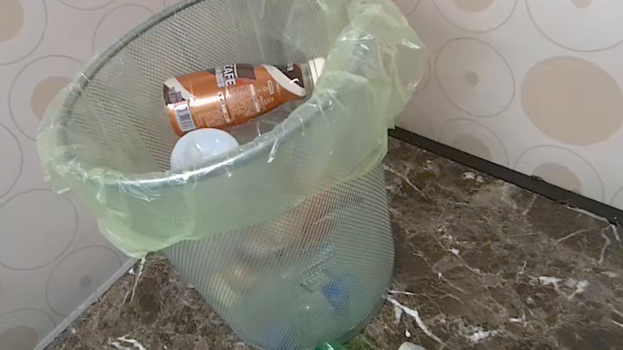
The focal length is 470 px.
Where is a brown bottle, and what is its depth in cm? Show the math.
Position in the image: (219, 97)
Endpoints: (240, 64), (252, 118)
Size in the image = √((252 - 240)² + (118 - 64)²) = 55 px
Actual size ≈ 5.1 cm
Distance = focal length × actual size / size in the image = 470 × 5.1 / 55 = 43.6 cm
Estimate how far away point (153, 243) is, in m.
0.346
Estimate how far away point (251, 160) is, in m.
0.284
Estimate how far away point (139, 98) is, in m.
0.469
